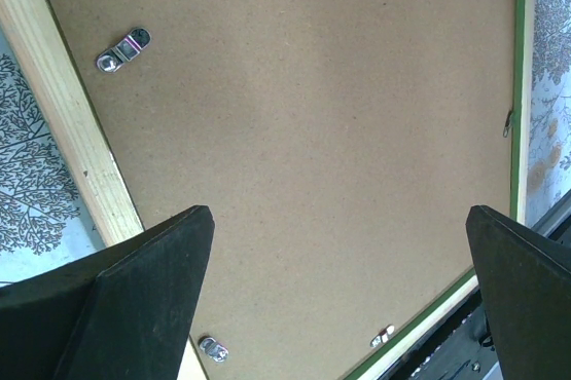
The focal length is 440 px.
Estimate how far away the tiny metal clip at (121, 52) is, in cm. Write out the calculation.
True size ≈ 2.5 cm
Opposite edges: (99, 69), (148, 32)
Apparent size = √((148 - 99)² + (69 - 32)²) = 61 px
Distance from the camera = focal length × true size / apparent size = 440 × 2.5 / 61 = 18.0 cm
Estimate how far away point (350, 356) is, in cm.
34.1
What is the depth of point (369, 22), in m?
0.259
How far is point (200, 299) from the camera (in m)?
0.235
